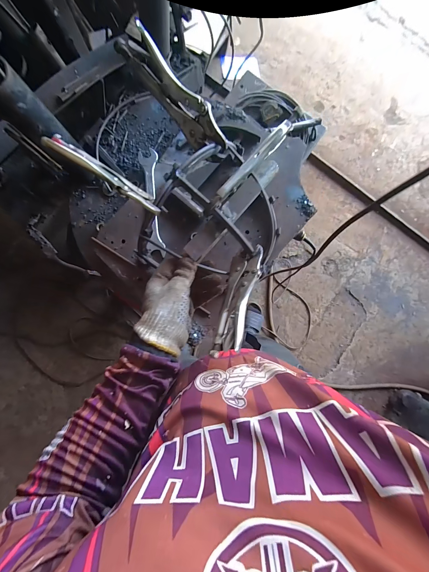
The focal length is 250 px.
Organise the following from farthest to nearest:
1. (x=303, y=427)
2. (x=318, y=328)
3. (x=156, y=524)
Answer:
(x=318, y=328) → (x=303, y=427) → (x=156, y=524)

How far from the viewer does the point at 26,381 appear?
1261 millimetres

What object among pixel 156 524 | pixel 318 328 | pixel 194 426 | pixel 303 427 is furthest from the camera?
pixel 318 328

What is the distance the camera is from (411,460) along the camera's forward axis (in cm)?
17.3

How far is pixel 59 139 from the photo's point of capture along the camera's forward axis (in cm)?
35.7

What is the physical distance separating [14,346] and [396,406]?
2021mm

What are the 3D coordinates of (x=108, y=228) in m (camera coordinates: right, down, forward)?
(-0.203, -0.109, 0.471)

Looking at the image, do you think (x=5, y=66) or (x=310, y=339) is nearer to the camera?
(x=5, y=66)

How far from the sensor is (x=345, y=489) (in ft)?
0.60

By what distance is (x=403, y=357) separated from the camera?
133.9 cm

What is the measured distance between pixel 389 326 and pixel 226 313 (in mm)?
1367

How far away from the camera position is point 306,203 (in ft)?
1.51

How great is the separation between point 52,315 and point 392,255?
1.86 meters

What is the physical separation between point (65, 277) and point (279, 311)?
1.11m

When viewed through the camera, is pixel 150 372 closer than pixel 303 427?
No

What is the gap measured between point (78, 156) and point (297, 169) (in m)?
0.37

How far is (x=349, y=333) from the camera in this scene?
1.32m

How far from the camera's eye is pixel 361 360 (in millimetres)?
1325

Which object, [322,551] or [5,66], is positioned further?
[5,66]

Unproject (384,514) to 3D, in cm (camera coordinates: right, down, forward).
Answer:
(11.2, 15.0, 16.2)

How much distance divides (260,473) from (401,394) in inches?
59.09

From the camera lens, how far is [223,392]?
0.949 ft

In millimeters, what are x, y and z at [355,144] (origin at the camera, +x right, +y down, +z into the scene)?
(801, -802, 1403)
